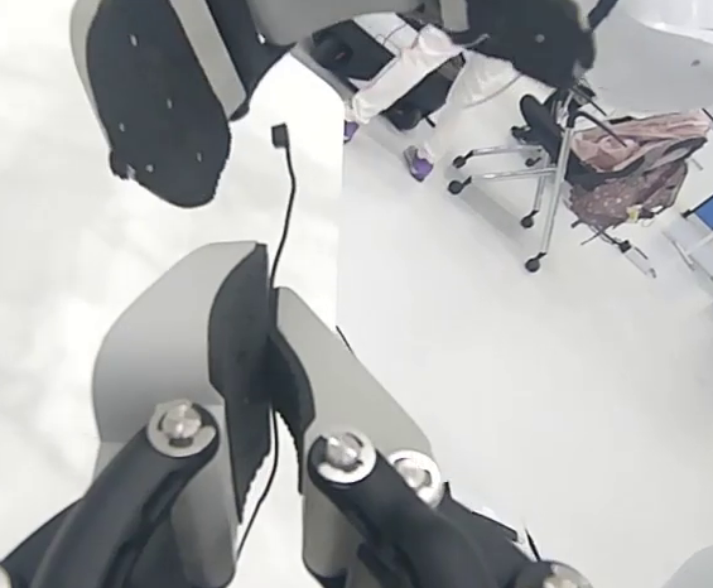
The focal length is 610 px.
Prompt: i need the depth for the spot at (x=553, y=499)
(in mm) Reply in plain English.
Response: Relative to the camera, the spot at (x=553, y=499) sits at a depth of 1943 mm.

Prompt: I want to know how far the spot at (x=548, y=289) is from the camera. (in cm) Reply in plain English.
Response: Measured from the camera, the spot at (x=548, y=289) is 294 cm away.

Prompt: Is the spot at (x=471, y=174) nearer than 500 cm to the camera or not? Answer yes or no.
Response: Yes.

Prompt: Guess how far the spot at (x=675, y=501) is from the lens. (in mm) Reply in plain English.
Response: The estimated depth of the spot at (x=675, y=501) from the camera is 2419 mm.

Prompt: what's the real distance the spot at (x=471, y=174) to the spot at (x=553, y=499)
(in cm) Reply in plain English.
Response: The distance from the spot at (x=471, y=174) to the spot at (x=553, y=499) is 166 cm.

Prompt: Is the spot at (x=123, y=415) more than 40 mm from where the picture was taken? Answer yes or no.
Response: Yes.

